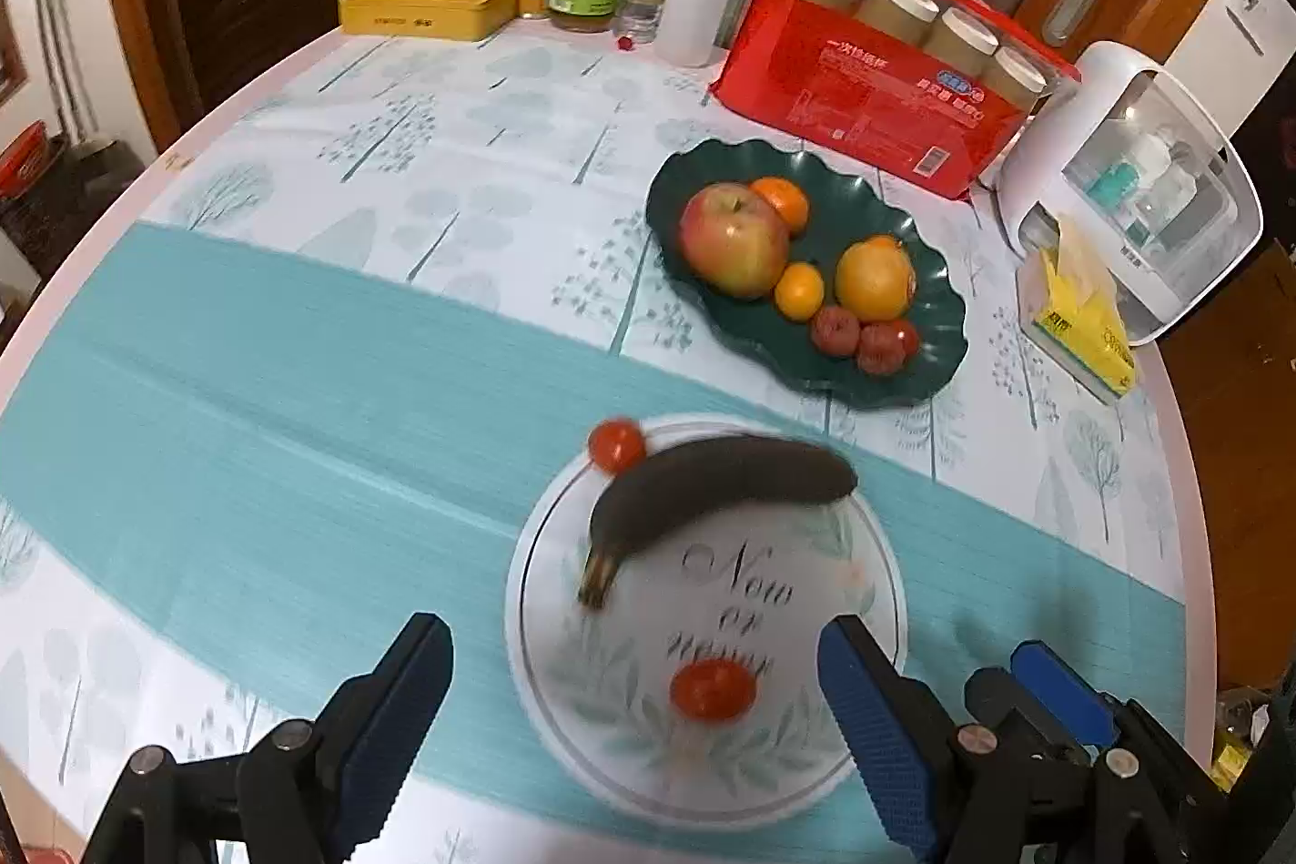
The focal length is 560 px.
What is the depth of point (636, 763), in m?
0.221
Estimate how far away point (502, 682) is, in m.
0.225
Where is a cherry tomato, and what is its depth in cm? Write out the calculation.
Pixel: (619, 444)
Edge pixels: (591, 457), (641, 432)
Apparent size = sqrt((641 - 591)^2 + (457 - 432)^2) = 56 px
True size: about 2.6 cm
Depth = focal length * true size / apparent size = 560 * 2.6 / 56 = 26.0 cm
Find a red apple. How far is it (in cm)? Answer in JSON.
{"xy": [730, 230], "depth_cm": 28.1}
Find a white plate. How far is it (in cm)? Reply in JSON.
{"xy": [750, 580], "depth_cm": 26.5}
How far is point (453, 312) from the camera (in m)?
0.293
